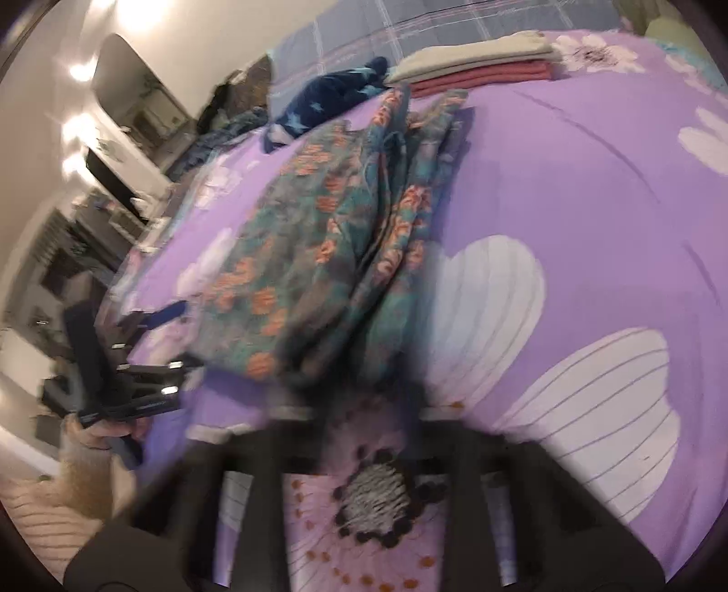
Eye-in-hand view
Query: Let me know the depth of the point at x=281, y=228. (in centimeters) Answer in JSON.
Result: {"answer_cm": 21.0}
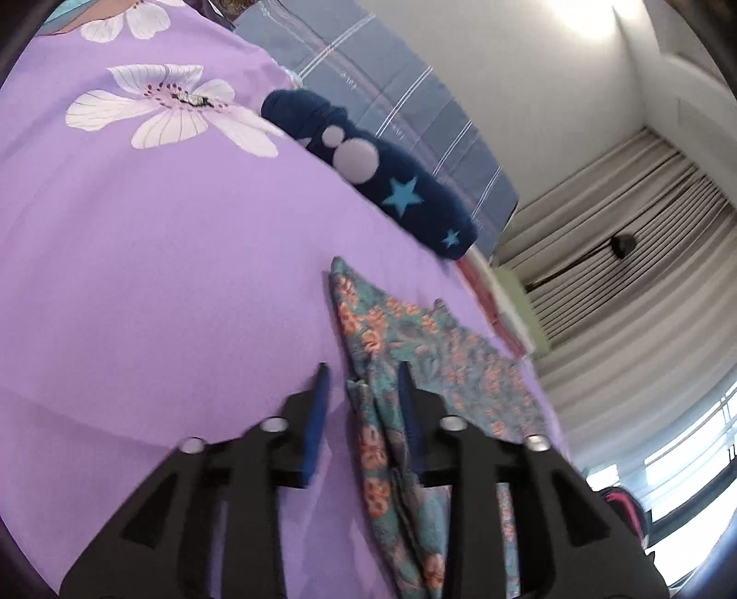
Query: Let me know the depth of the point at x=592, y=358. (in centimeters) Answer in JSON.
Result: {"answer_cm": 107.9}
